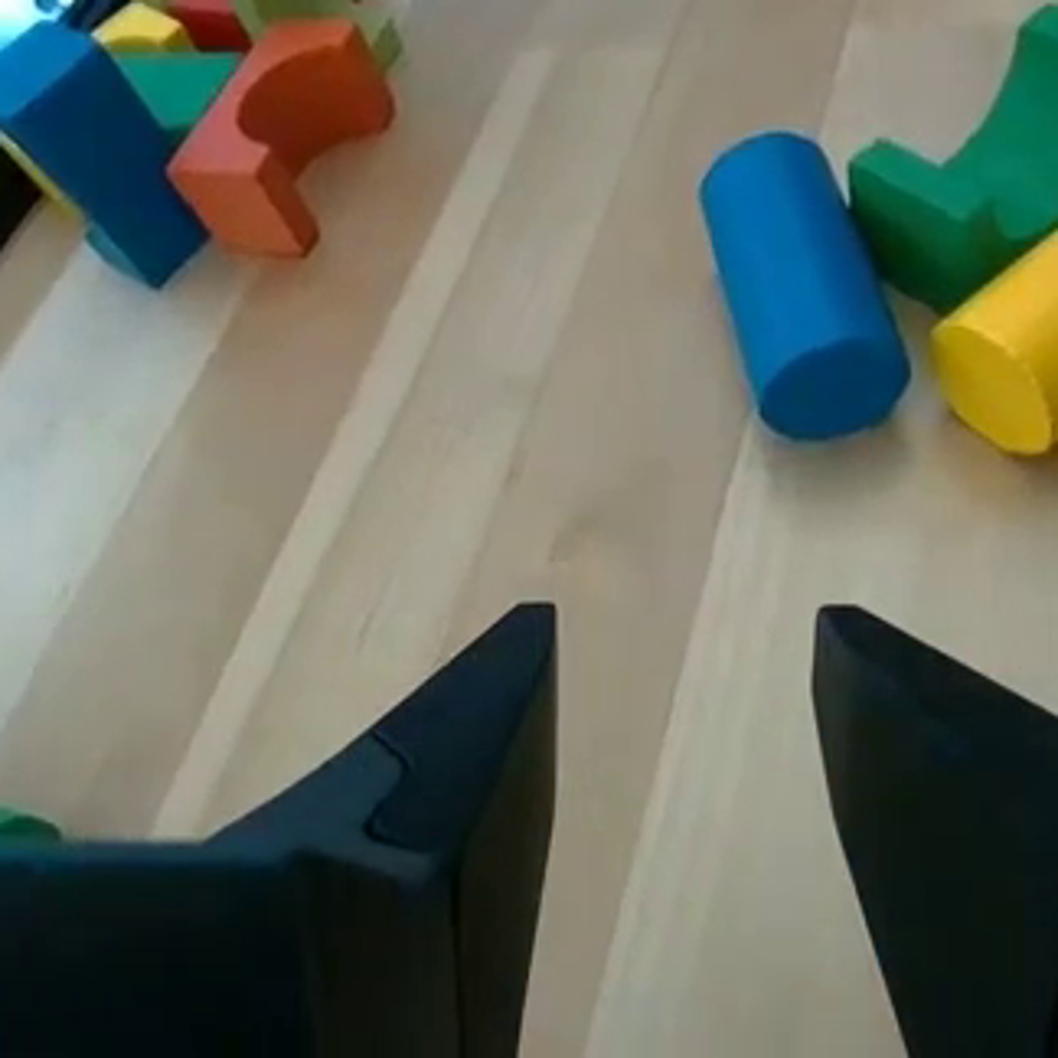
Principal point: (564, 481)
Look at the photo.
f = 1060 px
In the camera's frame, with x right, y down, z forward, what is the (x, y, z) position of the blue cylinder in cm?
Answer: 4.8, -2.1, 19.4
